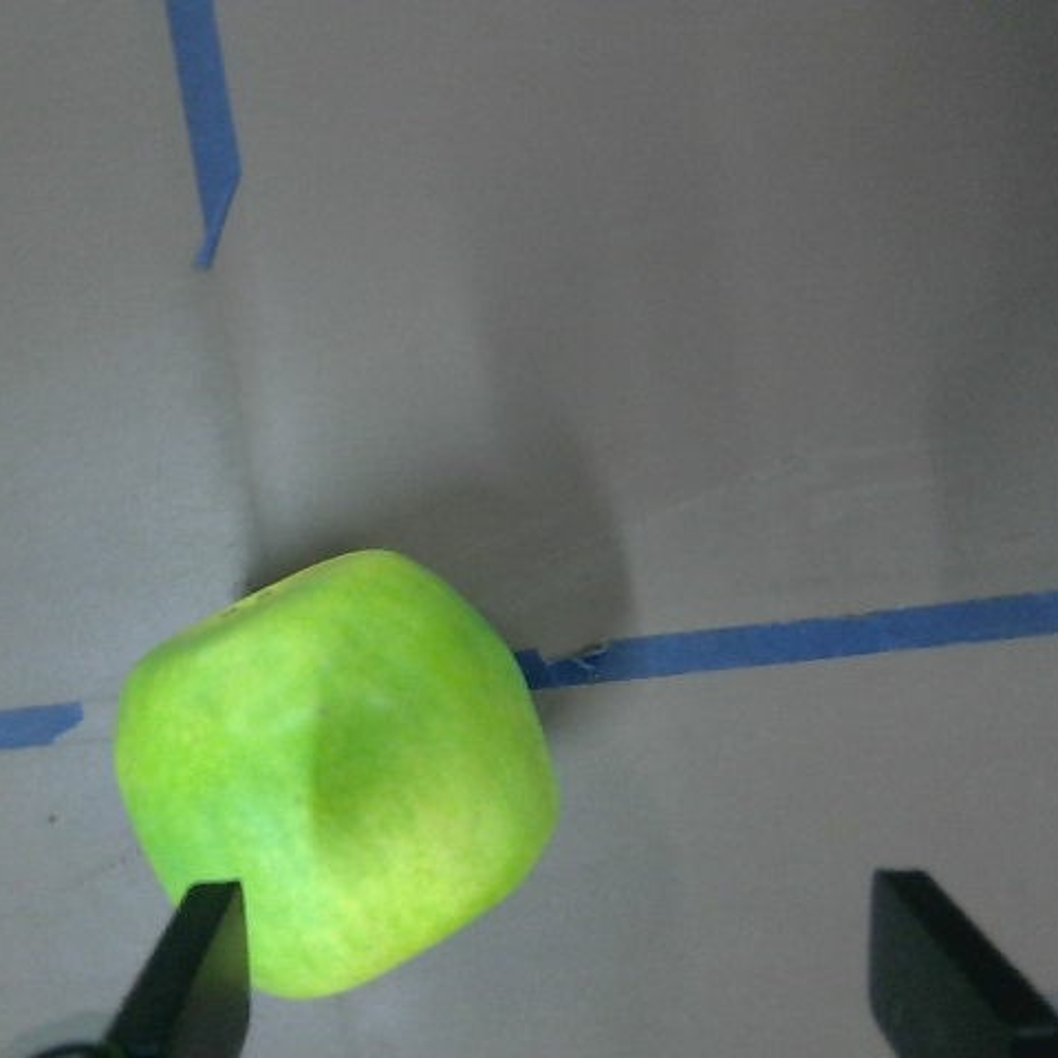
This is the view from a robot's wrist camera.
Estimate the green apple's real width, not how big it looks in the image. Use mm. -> Roughly 74 mm
